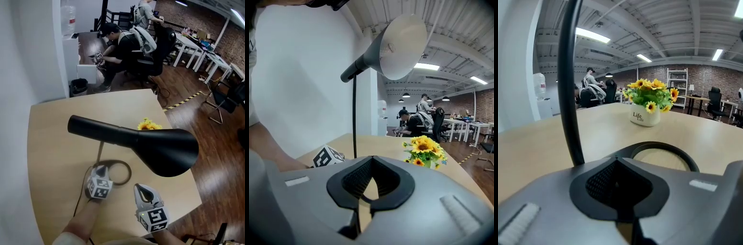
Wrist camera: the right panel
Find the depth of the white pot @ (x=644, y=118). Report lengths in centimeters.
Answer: ~28.0 cm
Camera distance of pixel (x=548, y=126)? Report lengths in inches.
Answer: ~11.6 in
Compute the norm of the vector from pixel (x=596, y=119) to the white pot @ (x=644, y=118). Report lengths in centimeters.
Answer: ~21.5 cm
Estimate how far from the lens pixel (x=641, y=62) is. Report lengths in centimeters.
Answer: ~412.1 cm
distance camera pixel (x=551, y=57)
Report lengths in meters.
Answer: ~2.412 m
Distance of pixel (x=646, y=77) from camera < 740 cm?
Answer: yes
